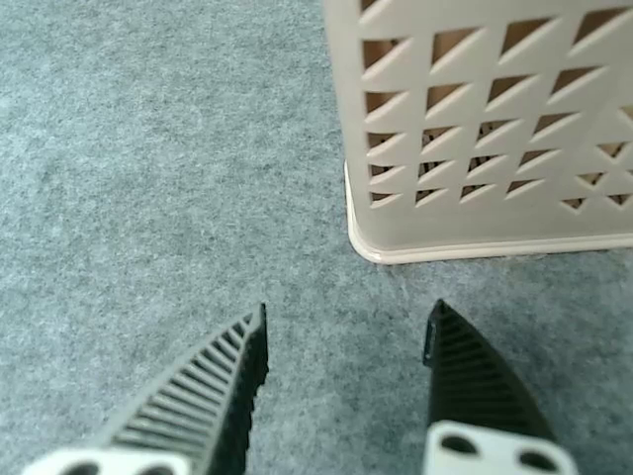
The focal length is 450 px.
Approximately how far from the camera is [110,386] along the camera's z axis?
0.185m

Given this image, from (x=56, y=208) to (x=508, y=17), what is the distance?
0.746ft

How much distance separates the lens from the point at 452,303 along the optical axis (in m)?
0.179

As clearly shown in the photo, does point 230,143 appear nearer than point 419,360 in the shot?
No

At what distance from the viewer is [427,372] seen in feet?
0.550

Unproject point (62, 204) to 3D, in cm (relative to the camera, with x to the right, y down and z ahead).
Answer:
(-13.2, -1.7, 23.6)

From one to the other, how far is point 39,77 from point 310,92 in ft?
0.599

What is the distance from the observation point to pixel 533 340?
0.550ft

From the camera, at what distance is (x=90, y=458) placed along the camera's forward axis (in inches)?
2.87

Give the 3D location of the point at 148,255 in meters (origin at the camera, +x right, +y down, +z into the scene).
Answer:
(-0.079, 0.009, 0.212)

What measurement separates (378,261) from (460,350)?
8.8 centimetres

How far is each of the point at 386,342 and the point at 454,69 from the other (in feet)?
0.352

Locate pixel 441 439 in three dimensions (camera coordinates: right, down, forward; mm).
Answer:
(21, 34, 75)

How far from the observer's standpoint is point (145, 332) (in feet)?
0.637

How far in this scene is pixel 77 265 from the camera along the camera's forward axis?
0.710ft

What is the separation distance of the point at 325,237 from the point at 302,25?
149 millimetres

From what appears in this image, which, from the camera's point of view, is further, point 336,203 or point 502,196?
point 336,203

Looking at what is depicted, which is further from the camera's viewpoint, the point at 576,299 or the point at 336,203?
the point at 336,203

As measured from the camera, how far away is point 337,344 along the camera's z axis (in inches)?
7.02

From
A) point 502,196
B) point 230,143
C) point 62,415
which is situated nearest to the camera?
point 502,196

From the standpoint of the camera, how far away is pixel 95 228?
0.739 ft

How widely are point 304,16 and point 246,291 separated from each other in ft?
0.599

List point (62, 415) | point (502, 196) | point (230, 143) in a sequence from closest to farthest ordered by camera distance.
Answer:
1. point (502, 196)
2. point (62, 415)
3. point (230, 143)
